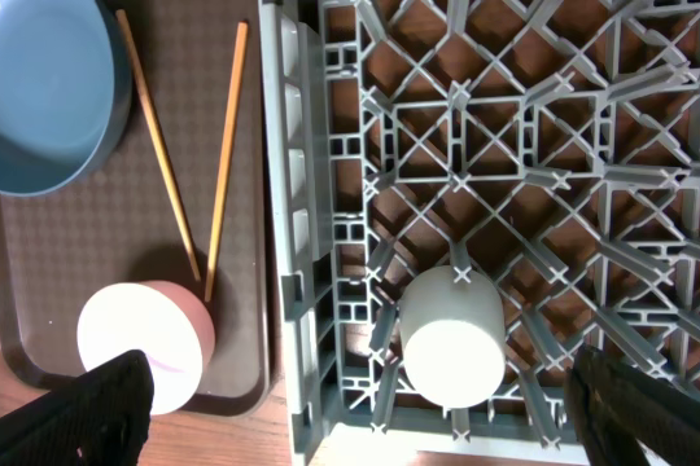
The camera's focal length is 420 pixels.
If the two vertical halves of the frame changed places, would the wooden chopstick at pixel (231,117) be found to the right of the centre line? Yes.
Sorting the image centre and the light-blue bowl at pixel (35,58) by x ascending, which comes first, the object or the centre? The object.
